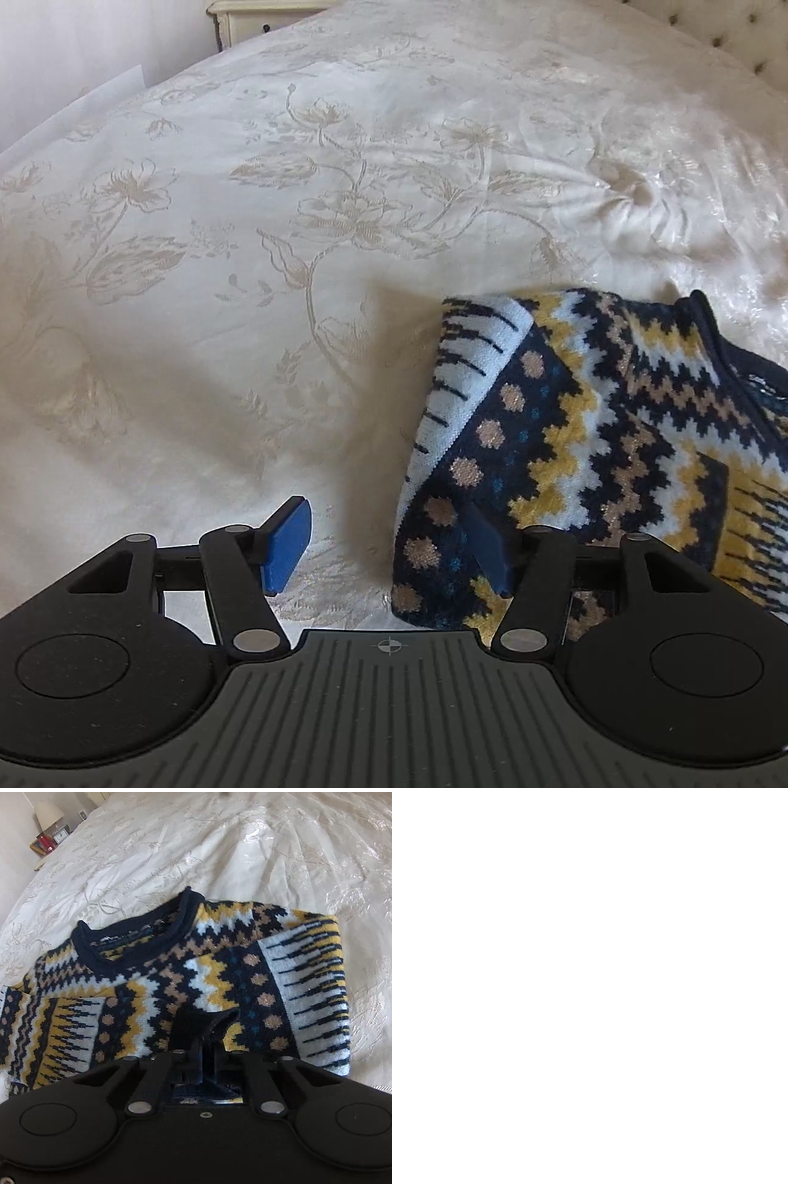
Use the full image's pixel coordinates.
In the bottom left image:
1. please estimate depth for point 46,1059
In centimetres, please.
20.9 centimetres
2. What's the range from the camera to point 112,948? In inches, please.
10.4 inches
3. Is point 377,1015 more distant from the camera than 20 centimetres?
no
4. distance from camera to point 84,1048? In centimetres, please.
19.7 centimetres
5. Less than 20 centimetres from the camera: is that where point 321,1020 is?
yes
